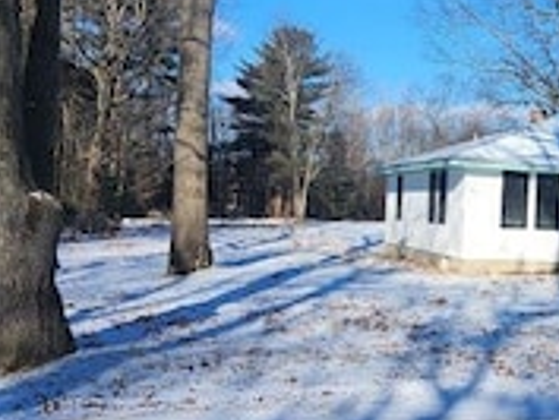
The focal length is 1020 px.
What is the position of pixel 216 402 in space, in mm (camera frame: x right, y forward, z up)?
(-395, 7093, -1311)

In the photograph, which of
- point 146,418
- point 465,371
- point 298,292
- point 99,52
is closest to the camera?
point 146,418

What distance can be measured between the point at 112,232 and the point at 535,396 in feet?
93.9

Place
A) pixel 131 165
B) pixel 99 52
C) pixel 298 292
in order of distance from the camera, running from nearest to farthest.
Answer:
1. pixel 298 292
2. pixel 99 52
3. pixel 131 165

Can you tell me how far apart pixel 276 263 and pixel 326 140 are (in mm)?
43931

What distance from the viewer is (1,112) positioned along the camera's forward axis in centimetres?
819

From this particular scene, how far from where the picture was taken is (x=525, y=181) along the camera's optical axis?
20.1 metres

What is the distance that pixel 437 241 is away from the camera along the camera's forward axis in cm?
2149

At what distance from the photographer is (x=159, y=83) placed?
50676mm

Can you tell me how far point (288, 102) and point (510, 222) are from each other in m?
41.1

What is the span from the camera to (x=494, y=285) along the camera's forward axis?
1705cm

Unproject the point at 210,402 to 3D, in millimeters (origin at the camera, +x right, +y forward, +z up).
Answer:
(-437, 7094, -1310)

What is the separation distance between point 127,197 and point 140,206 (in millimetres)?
1819

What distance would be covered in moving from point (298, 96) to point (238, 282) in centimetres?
4588

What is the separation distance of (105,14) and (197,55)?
78.4 ft

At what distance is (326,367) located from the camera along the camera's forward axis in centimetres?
833

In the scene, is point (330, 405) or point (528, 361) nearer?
point (330, 405)

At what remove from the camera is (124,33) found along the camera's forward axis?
41.6 metres

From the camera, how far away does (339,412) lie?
6.73m

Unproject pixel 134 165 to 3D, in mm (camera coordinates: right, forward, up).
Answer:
(-6698, 52355, 2081)

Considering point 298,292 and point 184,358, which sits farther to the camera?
point 298,292

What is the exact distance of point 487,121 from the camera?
2539 inches

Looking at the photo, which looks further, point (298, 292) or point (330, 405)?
point (298, 292)
